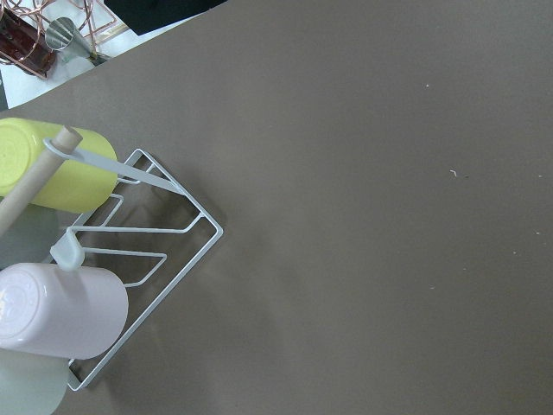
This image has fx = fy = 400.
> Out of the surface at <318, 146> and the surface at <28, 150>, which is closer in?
The surface at <28, 150>
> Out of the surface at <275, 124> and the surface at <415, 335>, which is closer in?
The surface at <415, 335>
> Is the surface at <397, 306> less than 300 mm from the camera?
No
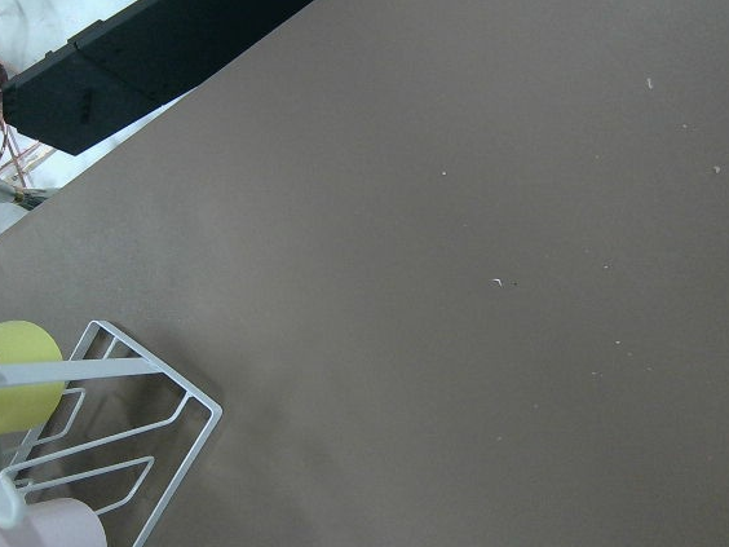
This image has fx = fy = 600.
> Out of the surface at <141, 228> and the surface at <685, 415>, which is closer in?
The surface at <685, 415>
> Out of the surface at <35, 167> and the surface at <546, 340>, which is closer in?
The surface at <546, 340>
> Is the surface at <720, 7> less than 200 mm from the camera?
No
